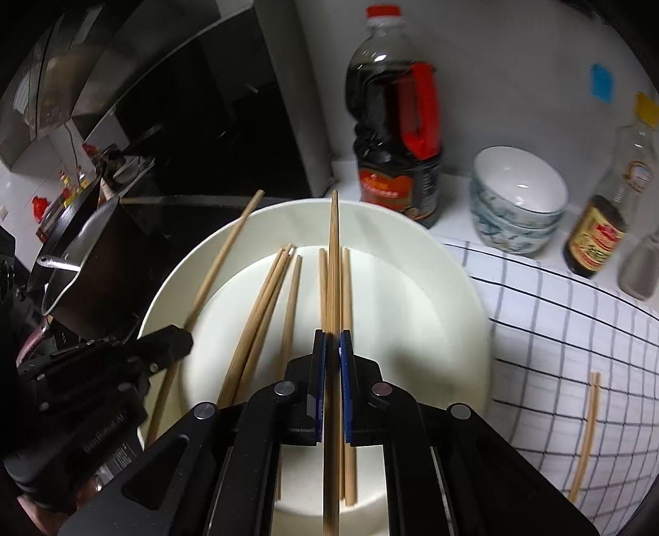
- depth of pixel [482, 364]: 133mm
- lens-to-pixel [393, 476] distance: 46mm
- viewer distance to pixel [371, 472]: 148mm
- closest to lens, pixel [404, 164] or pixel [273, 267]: pixel [404, 164]
